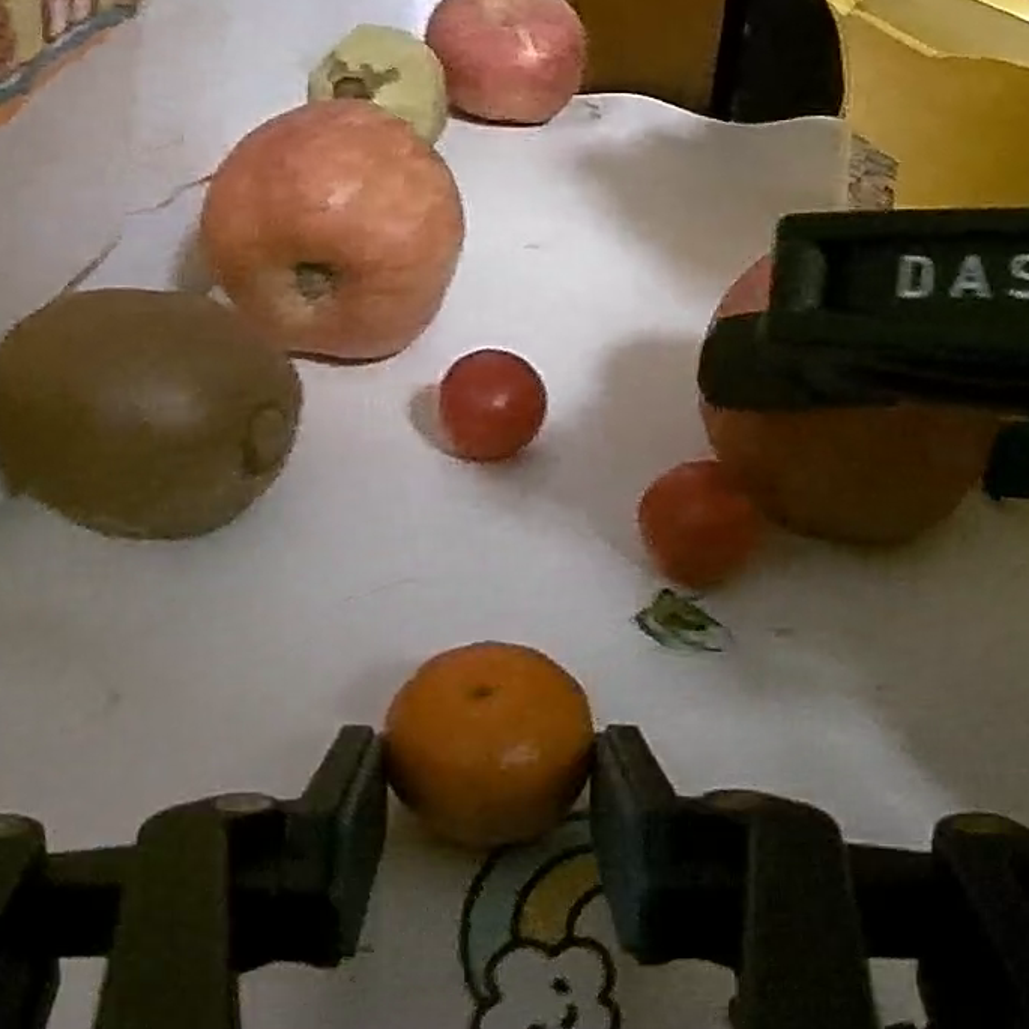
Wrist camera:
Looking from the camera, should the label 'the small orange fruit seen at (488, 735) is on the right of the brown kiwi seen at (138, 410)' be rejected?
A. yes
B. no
B.
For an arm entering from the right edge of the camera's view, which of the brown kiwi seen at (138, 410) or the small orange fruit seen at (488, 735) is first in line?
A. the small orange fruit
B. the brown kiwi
A.
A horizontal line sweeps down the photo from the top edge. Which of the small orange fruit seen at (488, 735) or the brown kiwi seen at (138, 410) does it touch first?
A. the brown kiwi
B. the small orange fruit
A.
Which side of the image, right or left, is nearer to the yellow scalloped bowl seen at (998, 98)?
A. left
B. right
B.
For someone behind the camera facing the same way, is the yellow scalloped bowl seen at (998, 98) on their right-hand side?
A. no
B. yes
B.
